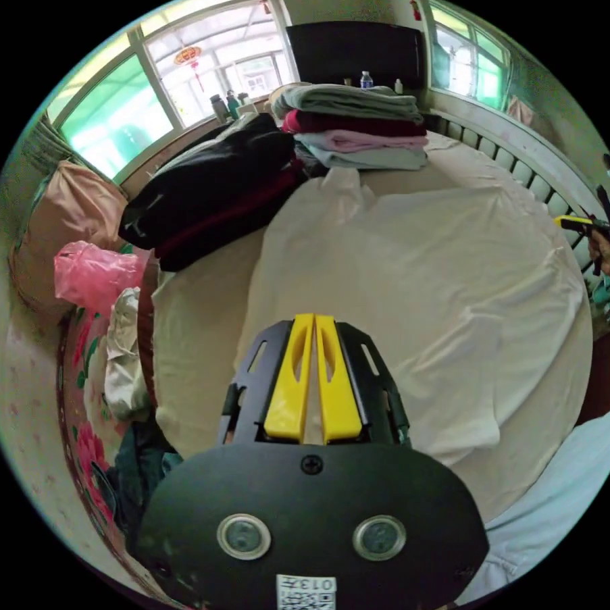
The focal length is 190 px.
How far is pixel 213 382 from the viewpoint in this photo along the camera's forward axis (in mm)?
279

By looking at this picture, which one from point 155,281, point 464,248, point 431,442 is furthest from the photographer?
point 155,281

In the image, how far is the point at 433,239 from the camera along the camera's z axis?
309 mm

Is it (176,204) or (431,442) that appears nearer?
(431,442)

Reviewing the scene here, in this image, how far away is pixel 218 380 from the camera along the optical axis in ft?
0.915

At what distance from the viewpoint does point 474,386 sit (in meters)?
0.189

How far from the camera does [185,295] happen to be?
37.7 cm

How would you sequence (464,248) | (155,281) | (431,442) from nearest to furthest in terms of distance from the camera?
(431,442) < (464,248) < (155,281)

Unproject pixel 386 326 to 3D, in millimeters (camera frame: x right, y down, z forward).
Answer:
(119, 31, 261)

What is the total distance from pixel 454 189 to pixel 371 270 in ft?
1.325

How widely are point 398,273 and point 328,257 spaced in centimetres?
12.6

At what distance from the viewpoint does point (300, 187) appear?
36.6 cm

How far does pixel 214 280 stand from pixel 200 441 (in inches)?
12.18

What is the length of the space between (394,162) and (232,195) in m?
0.454

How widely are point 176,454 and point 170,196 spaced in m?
0.529

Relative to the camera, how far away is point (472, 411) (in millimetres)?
173

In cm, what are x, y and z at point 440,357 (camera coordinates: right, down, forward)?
(19.0, 7.1, 21.9)

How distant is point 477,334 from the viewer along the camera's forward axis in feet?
0.701

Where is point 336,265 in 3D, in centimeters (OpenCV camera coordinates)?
(5.3, -6.8, 32.2)

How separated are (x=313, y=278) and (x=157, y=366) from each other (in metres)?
0.363

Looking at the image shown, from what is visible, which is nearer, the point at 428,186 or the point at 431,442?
the point at 431,442

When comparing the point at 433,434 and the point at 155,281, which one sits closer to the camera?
the point at 433,434

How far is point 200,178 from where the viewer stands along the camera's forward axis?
0.948 ft
